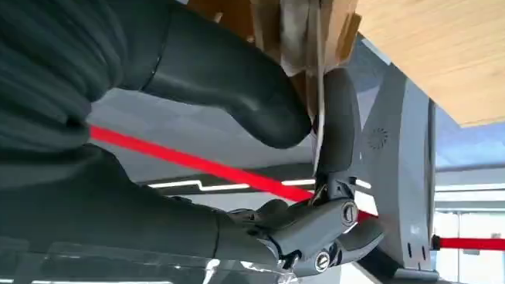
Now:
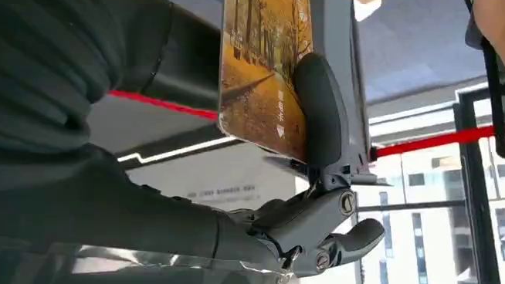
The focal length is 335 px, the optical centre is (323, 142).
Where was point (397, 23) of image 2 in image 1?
hidden
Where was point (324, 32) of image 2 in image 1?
[402, 112]
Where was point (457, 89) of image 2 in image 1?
out of view
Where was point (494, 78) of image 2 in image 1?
out of view
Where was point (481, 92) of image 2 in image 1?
out of view
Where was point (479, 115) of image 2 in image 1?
out of view
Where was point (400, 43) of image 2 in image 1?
hidden
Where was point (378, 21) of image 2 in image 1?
hidden
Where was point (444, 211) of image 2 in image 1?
out of view
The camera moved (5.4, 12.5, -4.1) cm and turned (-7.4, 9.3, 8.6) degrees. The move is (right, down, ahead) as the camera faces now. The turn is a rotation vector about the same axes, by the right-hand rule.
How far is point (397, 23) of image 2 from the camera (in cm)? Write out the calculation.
Match in image 1: hidden, so can't triangulate
Depth by eye ≈ 210.8 cm
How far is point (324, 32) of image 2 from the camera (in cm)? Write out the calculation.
Match in image 1: (402, 112)
Lens distortion: small
With the camera's turn undone = (402, 112) rotated by (7.4, -9.3, -8.6) degrees = (339, 61)
Parallax in y = 61 - 32 = 29 px
Pixels from centre = 61 - 142 = -81 px
Depth = (focal length * move down - pixels from centre * move ahead) / parallax = (335 * 12.5 - (-81) * (-4.1)) / 29 = (4187.5 - 332.1) / 29 = 3855.4 / 29 = 132.9 cm
